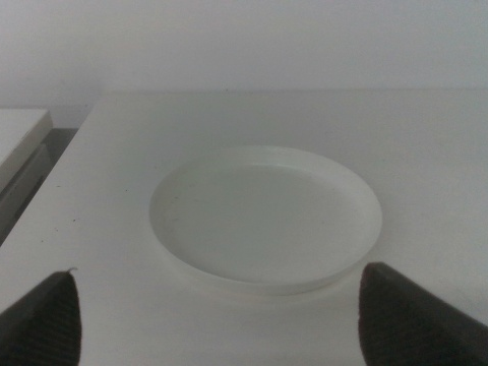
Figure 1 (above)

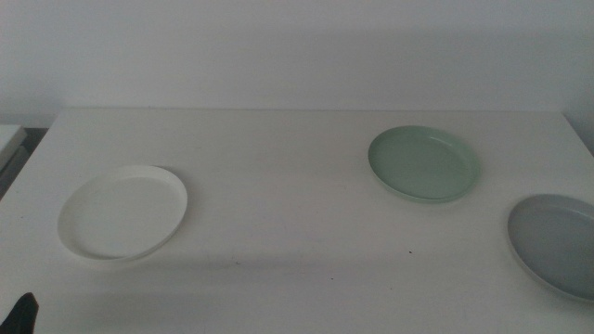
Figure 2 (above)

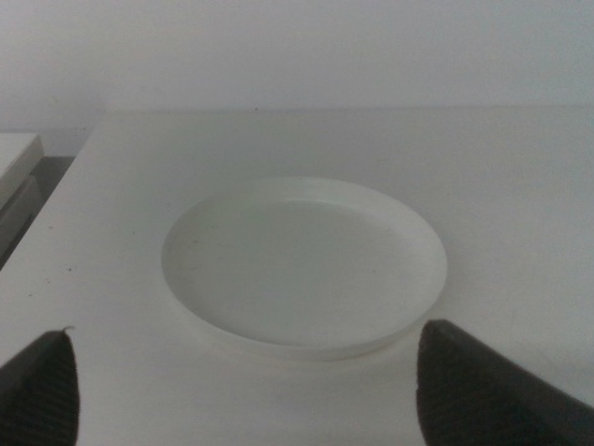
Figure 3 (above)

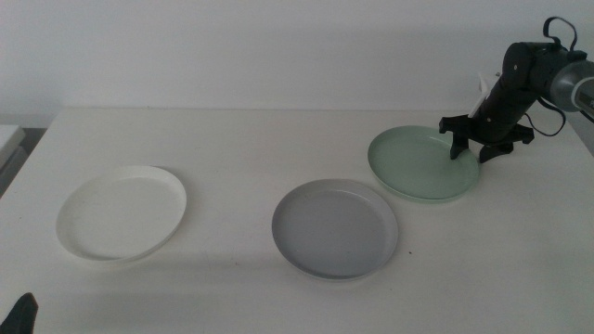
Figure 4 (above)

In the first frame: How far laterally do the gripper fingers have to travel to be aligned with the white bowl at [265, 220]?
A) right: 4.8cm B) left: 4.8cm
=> A)
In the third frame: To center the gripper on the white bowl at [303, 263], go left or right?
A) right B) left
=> A)
